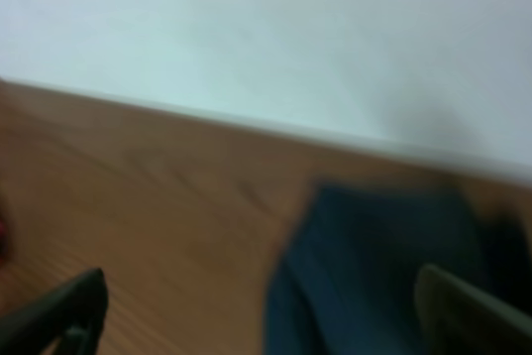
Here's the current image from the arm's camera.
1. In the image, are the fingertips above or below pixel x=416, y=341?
Above
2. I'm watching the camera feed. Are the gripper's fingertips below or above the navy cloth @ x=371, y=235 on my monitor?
Below
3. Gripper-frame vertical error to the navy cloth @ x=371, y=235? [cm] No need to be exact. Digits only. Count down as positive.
13
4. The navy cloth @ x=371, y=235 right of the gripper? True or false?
True
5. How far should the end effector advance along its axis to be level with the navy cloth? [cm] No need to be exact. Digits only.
21
